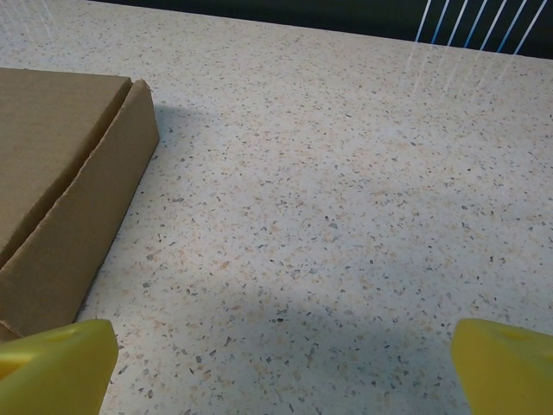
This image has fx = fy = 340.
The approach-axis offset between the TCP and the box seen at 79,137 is 4.2 in.
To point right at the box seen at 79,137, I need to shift 4.2 in left and 1.1 in up.
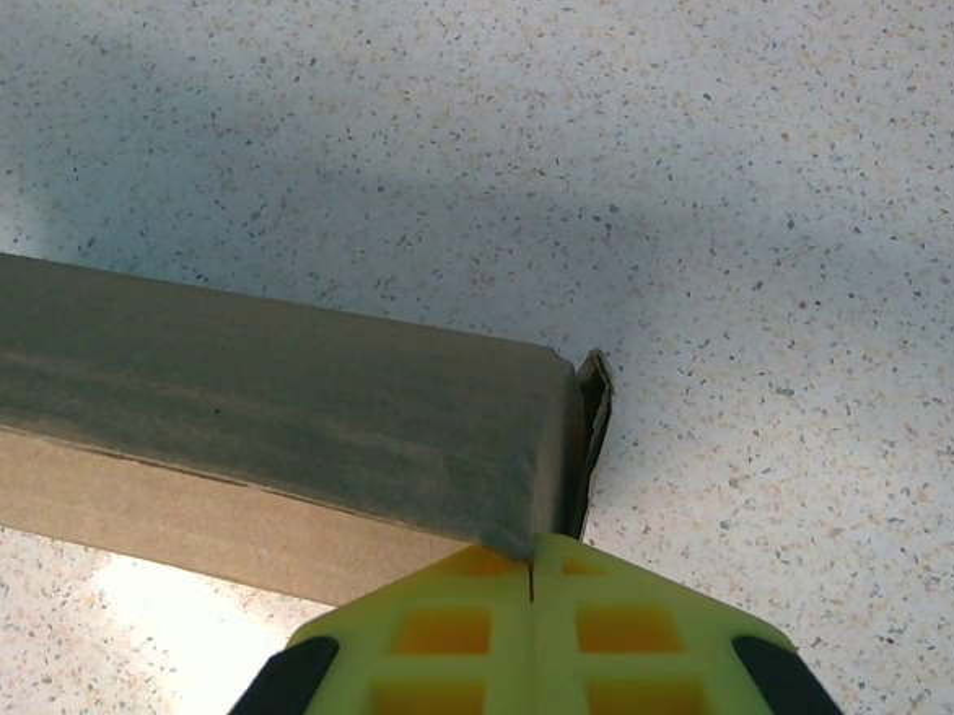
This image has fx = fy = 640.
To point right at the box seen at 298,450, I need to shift 1.3 in left and 0.7 in up.
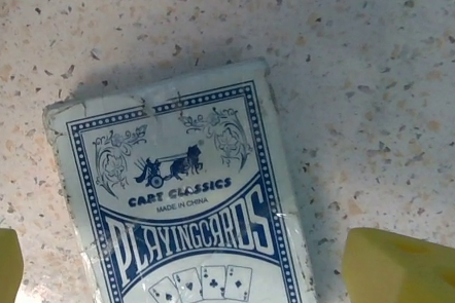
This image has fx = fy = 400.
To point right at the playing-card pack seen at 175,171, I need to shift 0.1 in left and 0.1 in up.
